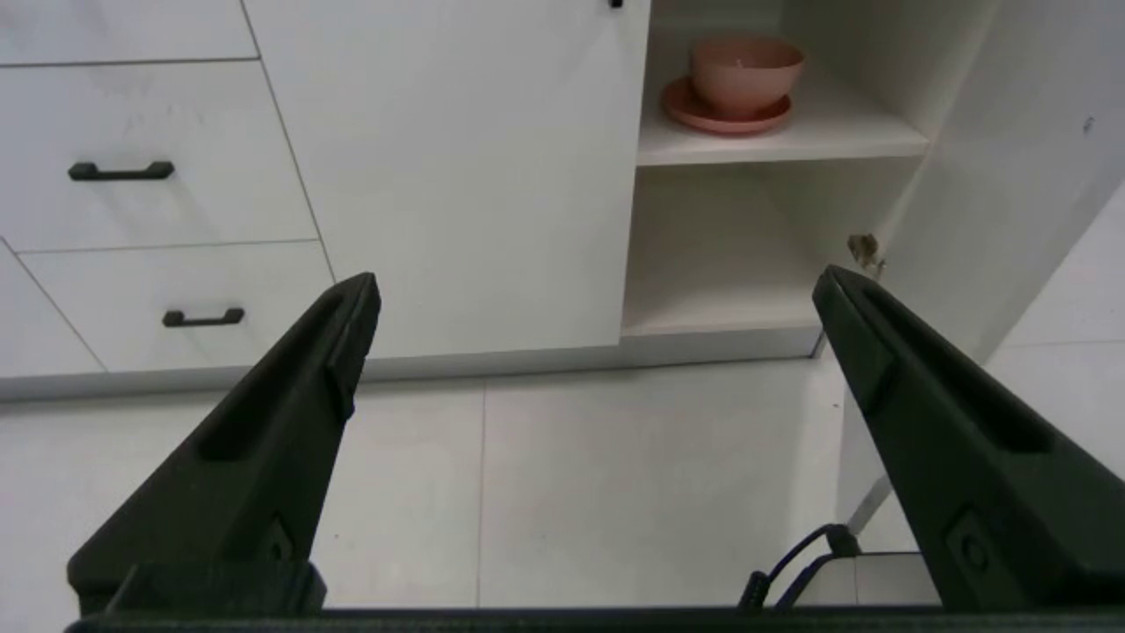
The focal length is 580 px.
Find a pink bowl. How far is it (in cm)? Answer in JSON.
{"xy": [767, 71], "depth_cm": 69.9}
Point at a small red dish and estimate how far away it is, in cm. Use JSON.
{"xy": [681, 102], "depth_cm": 76.3}
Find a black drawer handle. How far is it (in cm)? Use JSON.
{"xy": [83, 173], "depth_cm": 62.5}
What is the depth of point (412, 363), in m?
0.919
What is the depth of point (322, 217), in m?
0.691
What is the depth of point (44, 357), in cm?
81.7
